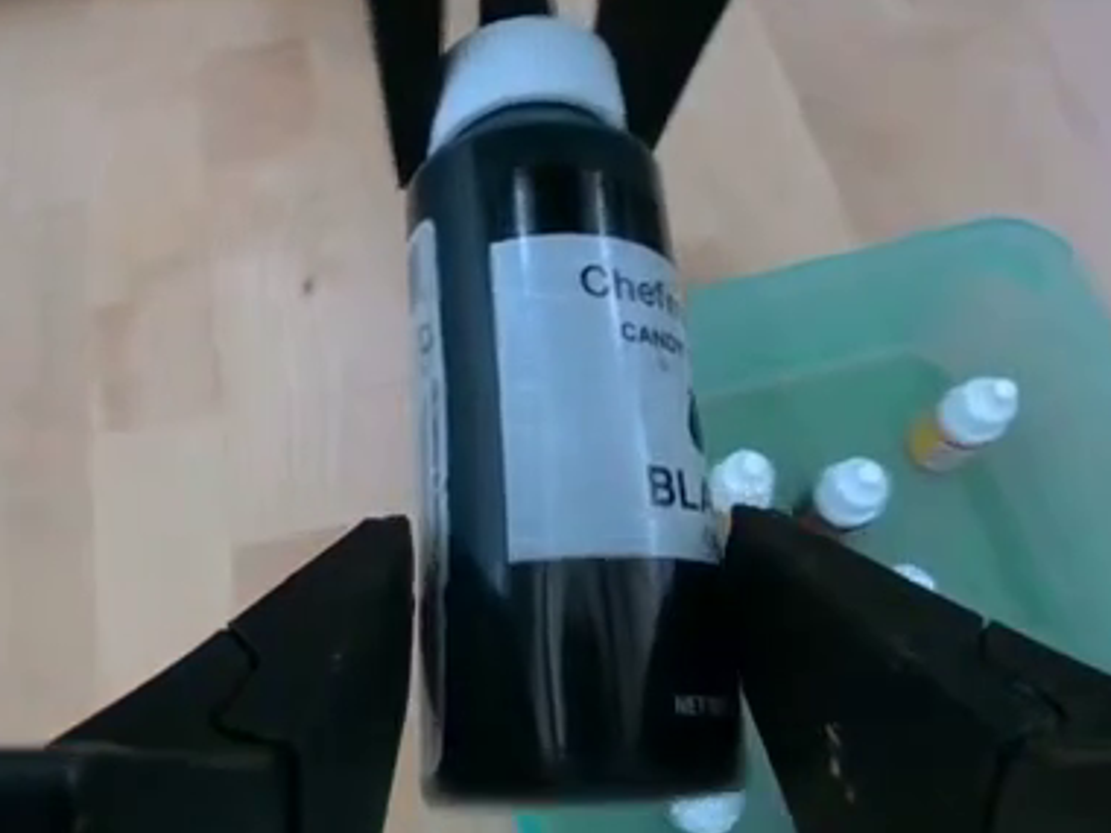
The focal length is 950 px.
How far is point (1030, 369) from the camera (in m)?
0.297
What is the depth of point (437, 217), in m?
0.116
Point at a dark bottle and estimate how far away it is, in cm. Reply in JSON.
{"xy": [571, 597], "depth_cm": 9.2}
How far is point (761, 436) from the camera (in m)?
0.314
